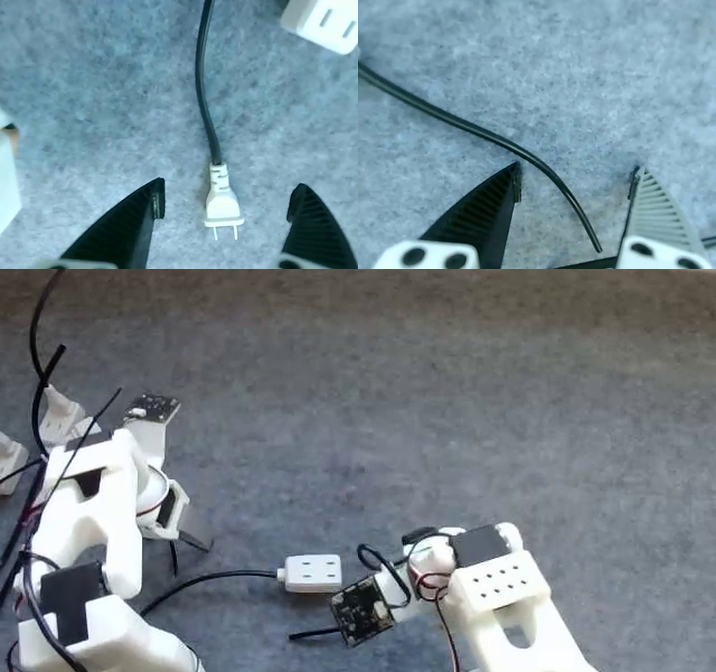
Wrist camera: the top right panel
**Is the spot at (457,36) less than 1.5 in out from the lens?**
No.

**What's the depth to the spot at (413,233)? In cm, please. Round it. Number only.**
13

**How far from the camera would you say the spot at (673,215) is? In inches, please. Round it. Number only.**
4

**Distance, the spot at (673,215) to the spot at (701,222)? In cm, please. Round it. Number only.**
6

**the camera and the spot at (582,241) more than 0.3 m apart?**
No.

